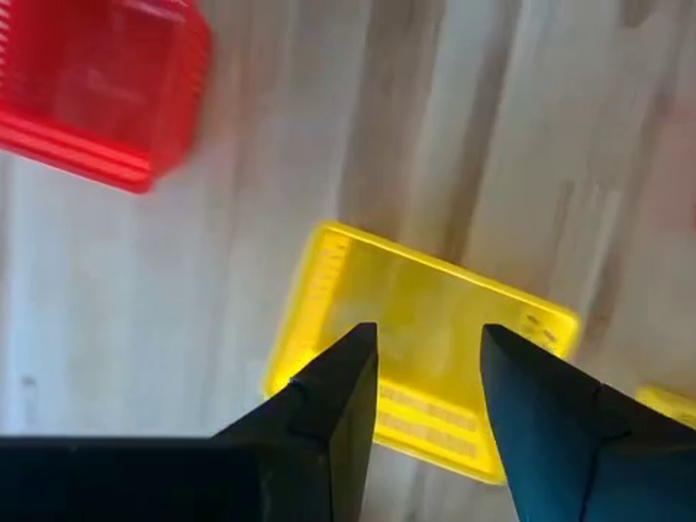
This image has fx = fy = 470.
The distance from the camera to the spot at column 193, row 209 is 0.324 m.
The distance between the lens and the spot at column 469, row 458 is 0.281 m.
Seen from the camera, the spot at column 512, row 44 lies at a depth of 0.272 m.
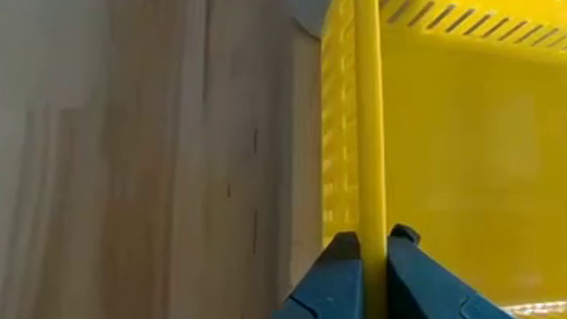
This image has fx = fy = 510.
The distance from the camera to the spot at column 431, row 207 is 0.196 m.
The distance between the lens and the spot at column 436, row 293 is 0.074 m.
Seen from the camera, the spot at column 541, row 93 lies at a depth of 0.219 m.
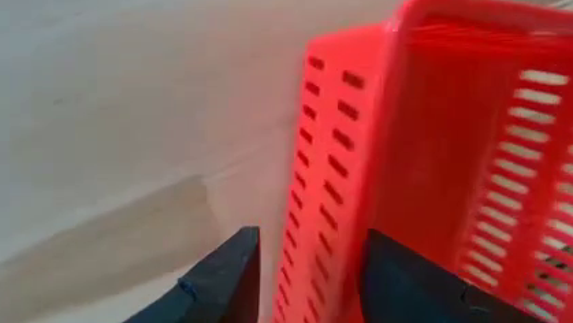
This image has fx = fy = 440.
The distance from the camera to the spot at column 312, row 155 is 0.127 m.
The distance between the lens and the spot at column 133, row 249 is 0.140 m.
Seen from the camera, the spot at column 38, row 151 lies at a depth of 0.118 m.
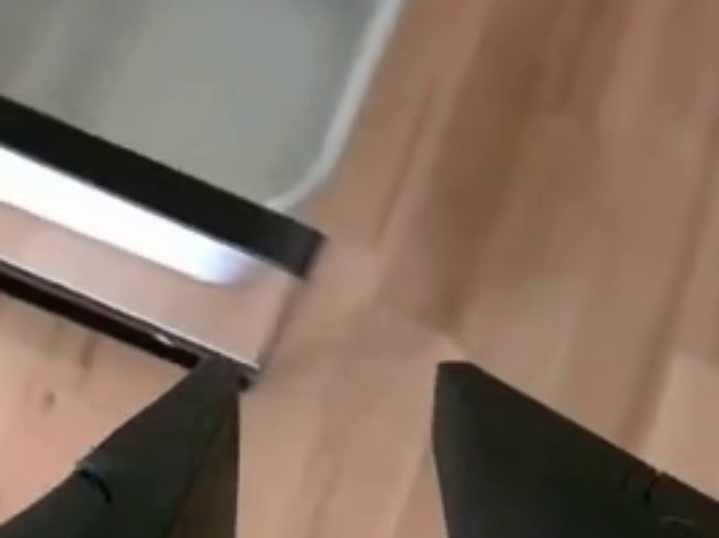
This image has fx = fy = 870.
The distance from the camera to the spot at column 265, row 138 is 0.331 m.
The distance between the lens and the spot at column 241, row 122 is 0.330 m.
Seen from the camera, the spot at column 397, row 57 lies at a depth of 0.401 m.
